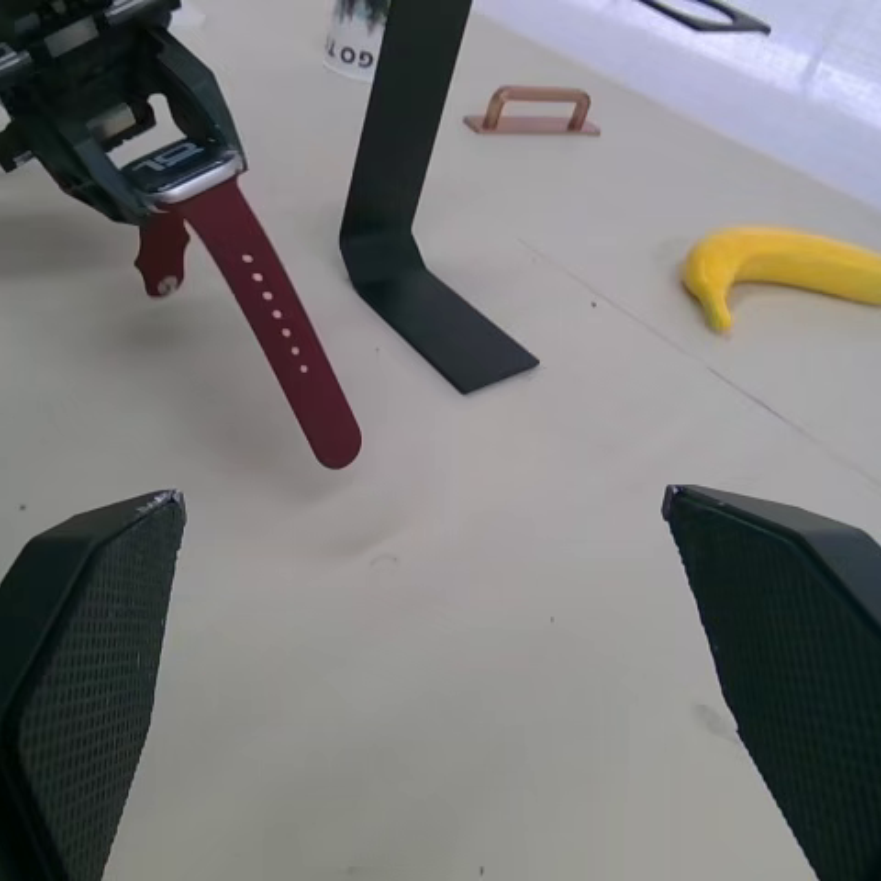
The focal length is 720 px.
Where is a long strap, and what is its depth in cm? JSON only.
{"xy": [272, 316], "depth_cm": 25.5}
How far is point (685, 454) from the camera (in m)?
0.350
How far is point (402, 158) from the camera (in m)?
0.378
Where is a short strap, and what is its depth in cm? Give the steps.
Location: (156, 257)
Edges: (138, 251), (183, 258)
Size in pixels = √((183 - 138)² + (258 - 251)²) = 46 px
Real size ≈ 2.0 cm
Depth = focal length × real size / size in pixels = 720 × 2.0 / 46 = 31.3 cm
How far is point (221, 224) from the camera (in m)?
0.242
